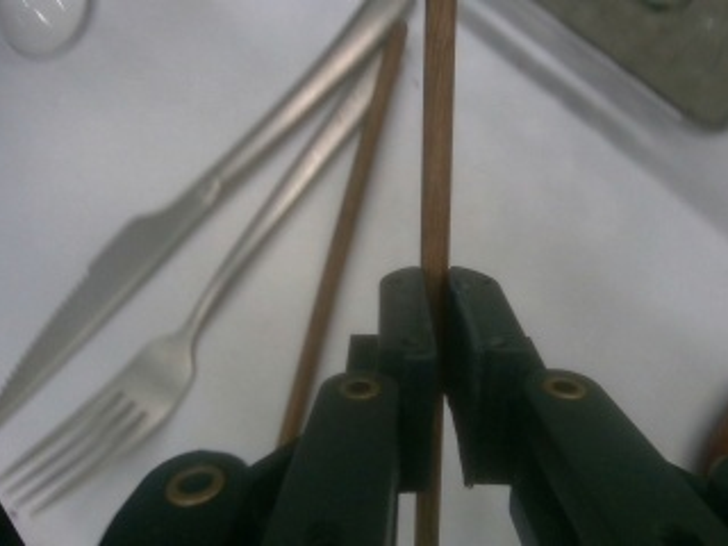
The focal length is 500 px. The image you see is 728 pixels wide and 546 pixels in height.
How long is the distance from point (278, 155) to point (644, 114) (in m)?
0.130

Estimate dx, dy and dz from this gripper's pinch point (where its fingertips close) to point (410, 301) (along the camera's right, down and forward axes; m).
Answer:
(-0.007, -0.002, -0.028)

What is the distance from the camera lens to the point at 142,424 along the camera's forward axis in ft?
0.559

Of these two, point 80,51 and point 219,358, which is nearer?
point 219,358

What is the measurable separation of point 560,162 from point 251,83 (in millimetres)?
121

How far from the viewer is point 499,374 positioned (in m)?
0.068

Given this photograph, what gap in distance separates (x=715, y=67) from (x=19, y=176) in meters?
0.251

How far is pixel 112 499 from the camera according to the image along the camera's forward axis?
17.0 cm

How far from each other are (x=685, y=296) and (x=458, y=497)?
0.095m

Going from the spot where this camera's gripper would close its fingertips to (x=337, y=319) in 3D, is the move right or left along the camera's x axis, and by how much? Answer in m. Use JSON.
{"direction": "left", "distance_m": 0.024}

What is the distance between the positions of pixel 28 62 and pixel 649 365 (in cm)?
26.9

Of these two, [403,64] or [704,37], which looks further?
[403,64]

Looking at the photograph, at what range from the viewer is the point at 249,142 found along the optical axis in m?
0.185

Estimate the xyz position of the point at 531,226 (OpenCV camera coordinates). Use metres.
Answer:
(0.056, -0.016, 0.164)

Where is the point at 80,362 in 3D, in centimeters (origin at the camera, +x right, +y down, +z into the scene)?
(-10.1, 3.2, 18.2)

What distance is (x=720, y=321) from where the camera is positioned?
14.7 cm

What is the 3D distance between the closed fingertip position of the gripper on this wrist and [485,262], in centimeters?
6.0

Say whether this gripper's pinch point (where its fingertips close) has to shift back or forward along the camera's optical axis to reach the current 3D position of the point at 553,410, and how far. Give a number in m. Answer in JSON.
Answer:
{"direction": "back", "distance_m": 0.053}

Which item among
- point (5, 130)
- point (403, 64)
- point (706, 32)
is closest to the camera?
point (706, 32)

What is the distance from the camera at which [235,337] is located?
17.4 centimetres

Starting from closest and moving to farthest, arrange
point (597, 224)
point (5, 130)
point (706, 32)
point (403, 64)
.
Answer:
point (706, 32) → point (597, 224) → point (403, 64) → point (5, 130)

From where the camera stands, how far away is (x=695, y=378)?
14.5cm

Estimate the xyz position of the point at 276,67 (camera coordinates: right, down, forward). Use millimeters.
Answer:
(-34, -81, 195)

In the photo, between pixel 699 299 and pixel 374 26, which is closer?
pixel 699 299

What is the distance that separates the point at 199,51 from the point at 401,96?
0.286 feet

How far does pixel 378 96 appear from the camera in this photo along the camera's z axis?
0.182 meters

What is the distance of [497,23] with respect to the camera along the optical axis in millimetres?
182
